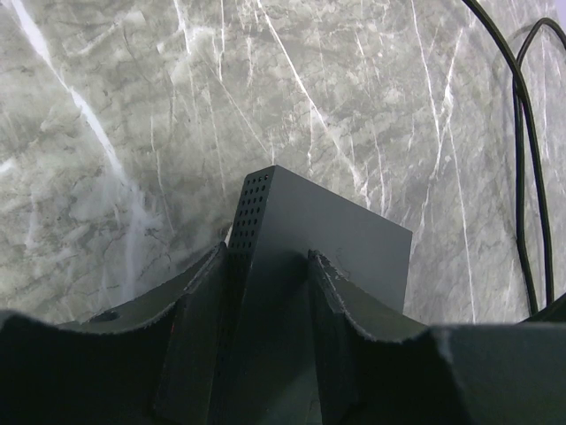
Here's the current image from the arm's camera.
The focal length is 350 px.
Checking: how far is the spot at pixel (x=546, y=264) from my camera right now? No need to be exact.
About 36 cm.
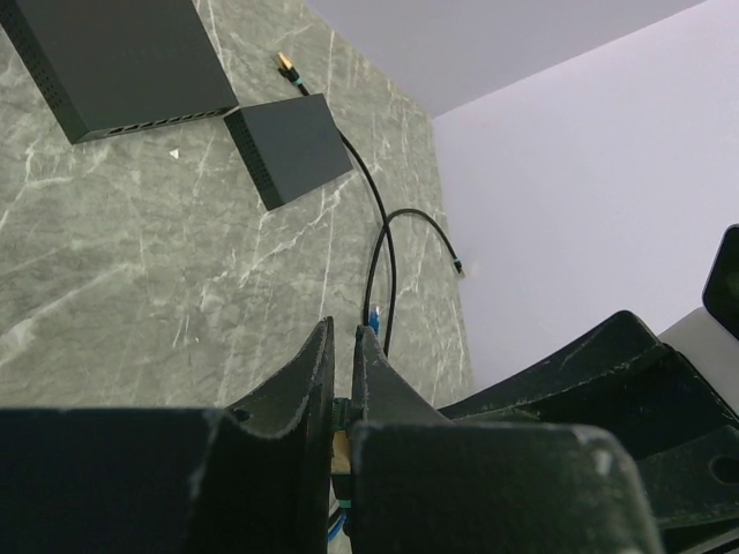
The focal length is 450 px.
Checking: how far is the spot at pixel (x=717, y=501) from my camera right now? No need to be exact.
About 13 cm.
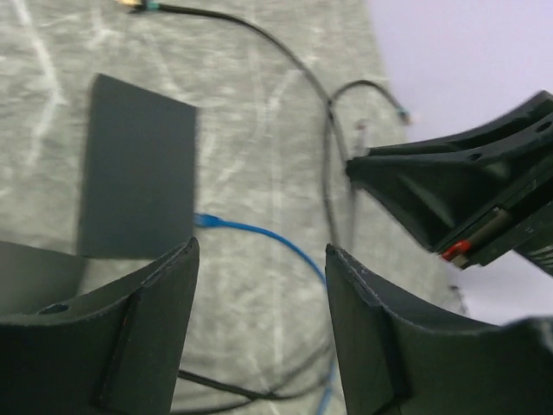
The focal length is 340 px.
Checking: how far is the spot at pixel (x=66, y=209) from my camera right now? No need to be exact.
About 28 cm.
